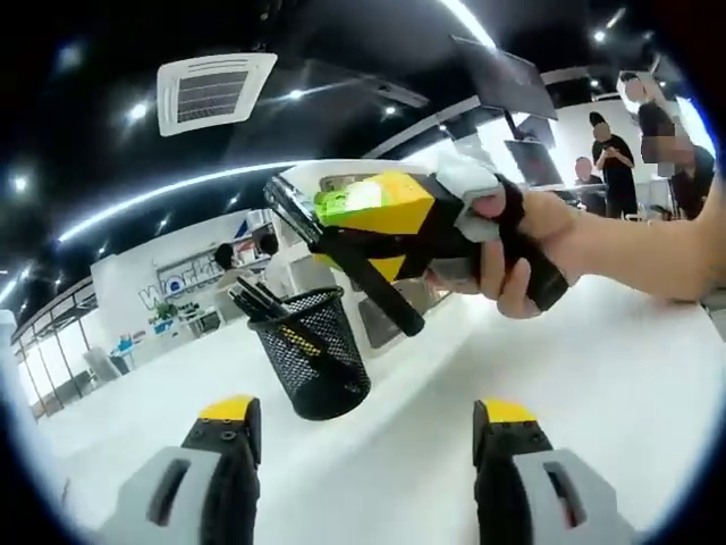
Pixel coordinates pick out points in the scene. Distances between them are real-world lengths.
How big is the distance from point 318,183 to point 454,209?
17.9cm

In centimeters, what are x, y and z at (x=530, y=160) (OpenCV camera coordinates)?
(68.0, -53.2, 73.3)

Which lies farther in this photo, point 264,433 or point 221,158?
point 221,158

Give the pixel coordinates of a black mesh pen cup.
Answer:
(312,354)

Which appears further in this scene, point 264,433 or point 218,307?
point 218,307

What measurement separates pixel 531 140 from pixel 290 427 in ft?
7.15

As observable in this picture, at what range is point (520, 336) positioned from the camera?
20.4 cm

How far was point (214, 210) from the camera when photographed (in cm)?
395.3

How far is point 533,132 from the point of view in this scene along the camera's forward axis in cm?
121.2

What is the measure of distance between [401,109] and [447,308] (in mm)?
3961

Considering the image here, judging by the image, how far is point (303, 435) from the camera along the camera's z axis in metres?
0.17

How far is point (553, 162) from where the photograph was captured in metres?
0.78

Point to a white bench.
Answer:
(635, 375)

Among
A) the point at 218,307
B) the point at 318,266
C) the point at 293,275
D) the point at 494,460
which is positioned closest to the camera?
the point at 494,460

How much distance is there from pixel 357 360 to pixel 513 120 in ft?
3.80

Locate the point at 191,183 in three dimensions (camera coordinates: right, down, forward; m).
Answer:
(-2.566, -1.508, 2.532)

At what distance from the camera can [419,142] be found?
404.0 cm

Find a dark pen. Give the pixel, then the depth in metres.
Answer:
(369, 273), 0.091 metres

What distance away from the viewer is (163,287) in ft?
10.64

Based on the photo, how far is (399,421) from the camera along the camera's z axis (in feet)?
0.52
